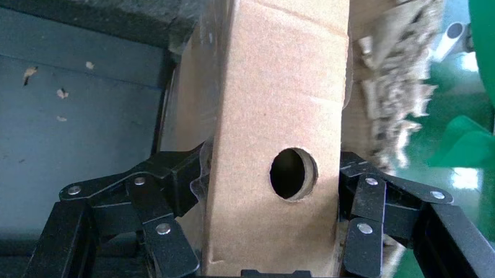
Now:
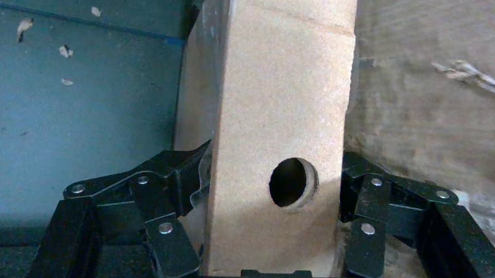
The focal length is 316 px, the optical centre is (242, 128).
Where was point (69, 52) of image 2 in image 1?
[65, 94]
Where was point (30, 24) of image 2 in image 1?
[34, 71]
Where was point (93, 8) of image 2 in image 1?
[87, 62]
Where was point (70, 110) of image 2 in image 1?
[62, 142]
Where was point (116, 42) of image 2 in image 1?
[105, 87]
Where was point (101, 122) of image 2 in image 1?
[88, 153]
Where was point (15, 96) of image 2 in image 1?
[17, 129]
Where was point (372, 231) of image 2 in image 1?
on the gripper
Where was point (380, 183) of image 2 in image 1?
on the gripper
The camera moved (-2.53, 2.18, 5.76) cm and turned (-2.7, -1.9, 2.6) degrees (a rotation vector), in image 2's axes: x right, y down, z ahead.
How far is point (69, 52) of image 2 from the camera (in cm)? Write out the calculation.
Match in image 1: (65, 94)
Lens distortion: small
Corrected for the turn = (65, 94) rotated by (2.7, 1.9, -2.6) degrees = (76, 87)
Disparity in y = 87 − 52 = 35 px
Pixels from centre = 87 − 128 = -41 px
Depth = (focal length × move down − pixels from centre × move ahead) / disparity = (316 × 2.18 − (-41) × 5.76) / 35 = (688.88 − (-236.16)) / 35 = 925.04 / 35 = 26.4 cm
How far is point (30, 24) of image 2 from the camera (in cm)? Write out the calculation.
Match in image 1: (34, 71)
Lens distortion: small
Corrected for the turn = (34, 71) rotated by (2.7, 1.9, -2.6) degrees = (44, 66)
Disparity in y = 66 − 24 = 42 px
Pixels from centre = 66 − 128 = -62 px
Depth = (focal length × move down − pixels from centre × move ahead) / disparity = (316 × 2.18 − (-62) × 5.76) / 42 = (688.88 − (-357.12)) / 42 = 1046 / 42 = 24.9 cm
